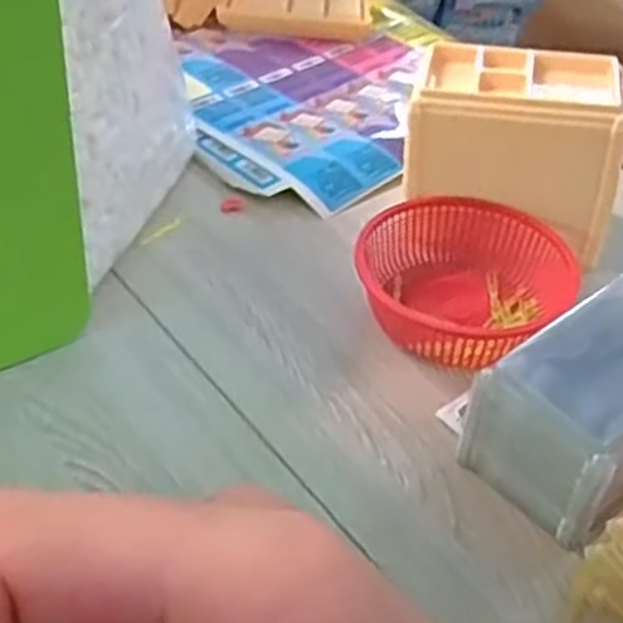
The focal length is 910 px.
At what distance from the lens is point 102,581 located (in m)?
0.113

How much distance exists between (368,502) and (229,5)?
0.553m

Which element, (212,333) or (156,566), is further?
(212,333)

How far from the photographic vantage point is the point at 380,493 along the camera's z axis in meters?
0.469

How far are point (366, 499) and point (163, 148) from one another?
0.279 m

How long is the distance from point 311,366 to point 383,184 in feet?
0.643

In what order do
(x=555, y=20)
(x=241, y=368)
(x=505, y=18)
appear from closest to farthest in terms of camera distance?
1. (x=241, y=368)
2. (x=505, y=18)
3. (x=555, y=20)

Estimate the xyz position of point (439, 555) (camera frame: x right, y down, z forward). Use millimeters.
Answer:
(64, 121, 444)

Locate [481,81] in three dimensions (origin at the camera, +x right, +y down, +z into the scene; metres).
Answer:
(0.112, -0.151, 0.594)

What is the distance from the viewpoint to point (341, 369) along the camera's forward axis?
534mm

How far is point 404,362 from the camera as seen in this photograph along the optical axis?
0.539 metres

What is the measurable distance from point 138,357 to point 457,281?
215 mm

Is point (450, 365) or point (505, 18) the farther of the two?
point (505, 18)

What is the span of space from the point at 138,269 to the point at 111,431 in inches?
5.34

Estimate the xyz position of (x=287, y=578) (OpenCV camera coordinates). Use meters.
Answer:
(-0.003, 0.035, 0.118)

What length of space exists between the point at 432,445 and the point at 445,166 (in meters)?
0.201

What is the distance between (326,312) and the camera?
568 millimetres

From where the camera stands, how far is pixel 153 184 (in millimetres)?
604

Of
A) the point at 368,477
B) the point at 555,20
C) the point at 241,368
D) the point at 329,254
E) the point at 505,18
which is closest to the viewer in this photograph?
the point at 368,477

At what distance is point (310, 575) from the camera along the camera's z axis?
0.119 metres

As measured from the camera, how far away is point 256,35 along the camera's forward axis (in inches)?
33.26

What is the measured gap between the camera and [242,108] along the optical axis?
2.450 ft

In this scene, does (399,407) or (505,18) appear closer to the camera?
(399,407)
